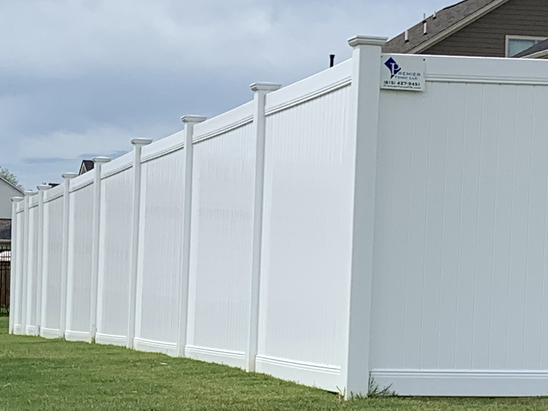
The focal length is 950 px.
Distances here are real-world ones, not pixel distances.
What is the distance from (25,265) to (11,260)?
6.40 ft

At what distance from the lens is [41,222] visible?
22297 millimetres

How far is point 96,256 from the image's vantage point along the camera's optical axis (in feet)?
54.9

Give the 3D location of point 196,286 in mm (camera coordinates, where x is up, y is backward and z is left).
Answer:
(-957, -11242, 919)

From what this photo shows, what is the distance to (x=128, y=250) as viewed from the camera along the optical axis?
1453cm

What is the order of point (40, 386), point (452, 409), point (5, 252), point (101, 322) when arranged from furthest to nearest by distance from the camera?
point (5, 252) → point (101, 322) → point (40, 386) → point (452, 409)

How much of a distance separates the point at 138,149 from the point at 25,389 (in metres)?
6.62

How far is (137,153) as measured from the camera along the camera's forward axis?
14078 millimetres

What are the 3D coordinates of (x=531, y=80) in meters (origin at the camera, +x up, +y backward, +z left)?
(0.96, -7.36, -1.98)

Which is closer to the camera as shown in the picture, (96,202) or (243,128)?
(243,128)

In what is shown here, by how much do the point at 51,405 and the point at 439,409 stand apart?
9.02 feet

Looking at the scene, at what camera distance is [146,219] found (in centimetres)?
1369

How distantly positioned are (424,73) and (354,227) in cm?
130

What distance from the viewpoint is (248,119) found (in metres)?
9.77

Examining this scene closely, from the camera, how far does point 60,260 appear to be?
20156 millimetres

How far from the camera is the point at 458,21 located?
2577 centimetres

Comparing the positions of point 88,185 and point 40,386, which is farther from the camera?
point 88,185

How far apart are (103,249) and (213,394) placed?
30.7 feet

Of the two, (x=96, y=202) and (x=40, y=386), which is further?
(x=96, y=202)

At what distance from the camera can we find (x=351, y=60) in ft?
23.9

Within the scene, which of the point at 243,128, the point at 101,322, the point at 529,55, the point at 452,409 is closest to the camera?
the point at 452,409

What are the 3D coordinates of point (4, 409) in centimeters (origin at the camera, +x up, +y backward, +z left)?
(-144, -670, 189)

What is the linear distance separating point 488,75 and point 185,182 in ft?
17.4
